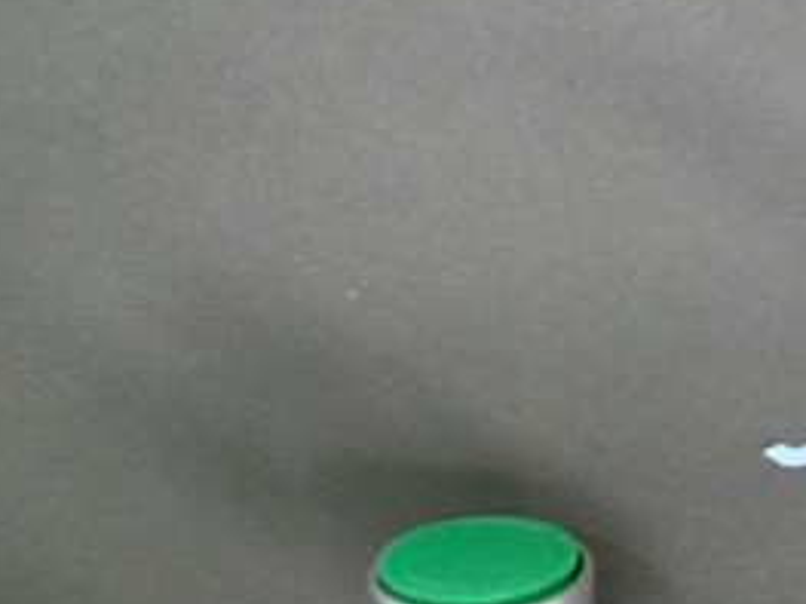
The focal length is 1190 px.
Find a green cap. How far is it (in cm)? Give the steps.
Location: (498, 562)
Endpoints: (378, 564), (580, 564)
Size in pixels = 580 - 378 = 202 px
Actual size ≈ 2.4 cm
Depth = focal length × actual size / size in pixels = 1190 × 2.4 / 202 = 14.1 cm
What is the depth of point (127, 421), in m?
0.162
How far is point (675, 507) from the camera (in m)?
0.160
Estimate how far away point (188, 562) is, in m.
0.167
